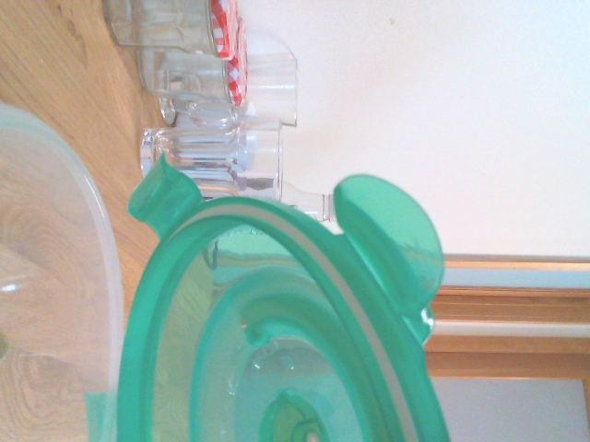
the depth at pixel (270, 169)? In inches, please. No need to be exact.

~22 in.

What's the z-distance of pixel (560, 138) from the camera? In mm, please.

~770 mm.

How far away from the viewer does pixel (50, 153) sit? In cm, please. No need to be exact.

~36 cm.

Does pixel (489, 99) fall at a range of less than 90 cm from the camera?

Yes.

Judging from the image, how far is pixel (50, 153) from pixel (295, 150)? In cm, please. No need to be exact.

~47 cm.

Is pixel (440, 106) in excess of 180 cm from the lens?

No.

